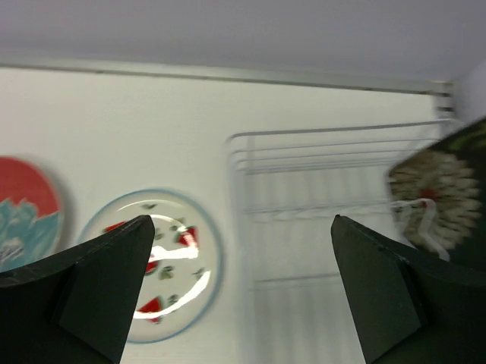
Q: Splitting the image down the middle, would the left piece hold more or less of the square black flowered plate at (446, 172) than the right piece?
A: less
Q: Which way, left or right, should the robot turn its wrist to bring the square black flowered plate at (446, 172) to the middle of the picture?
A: right
